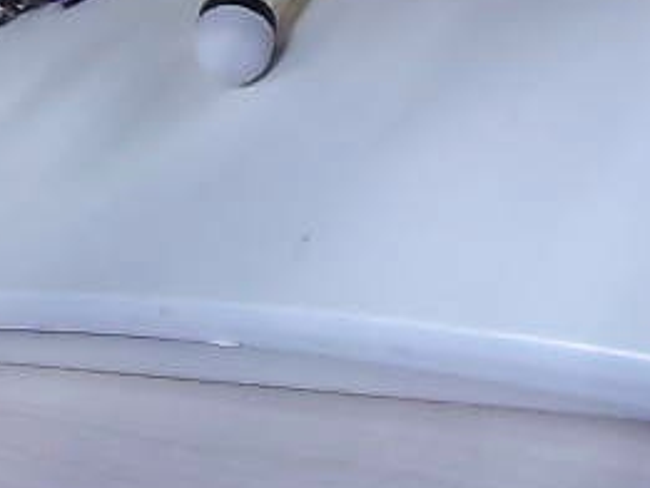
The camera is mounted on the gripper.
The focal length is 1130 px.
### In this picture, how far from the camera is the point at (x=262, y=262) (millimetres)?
299 millimetres

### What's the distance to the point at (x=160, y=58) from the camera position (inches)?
17.5 inches

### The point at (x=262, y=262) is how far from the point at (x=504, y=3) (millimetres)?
108 millimetres

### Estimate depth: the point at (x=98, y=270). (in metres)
0.344 metres

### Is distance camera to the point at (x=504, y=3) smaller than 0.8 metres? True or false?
true

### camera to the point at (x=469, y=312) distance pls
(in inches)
9.5 inches

